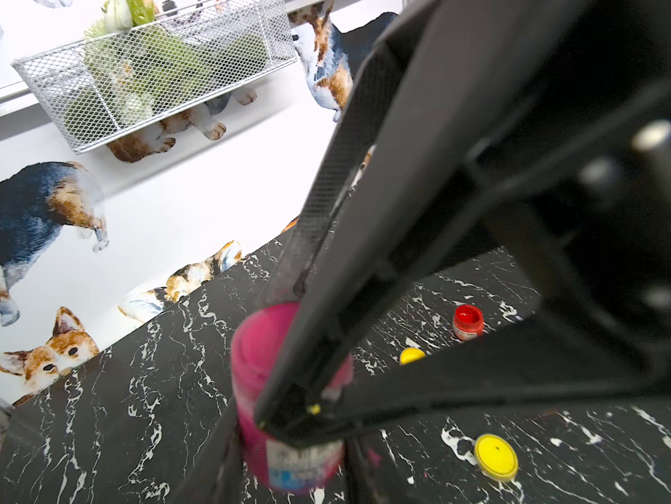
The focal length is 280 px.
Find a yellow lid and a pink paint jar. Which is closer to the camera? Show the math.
Yellow lid: at (496, 455), depth ≈ 26.1 cm
Pink paint jar: at (289, 469), depth ≈ 7.5 cm
Comparison: 7.5 < 26.1
Closer: pink paint jar
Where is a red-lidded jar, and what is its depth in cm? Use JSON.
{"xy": [468, 317], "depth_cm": 35.9}
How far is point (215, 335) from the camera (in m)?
0.50
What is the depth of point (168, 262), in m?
0.62
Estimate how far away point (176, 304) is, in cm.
60.9
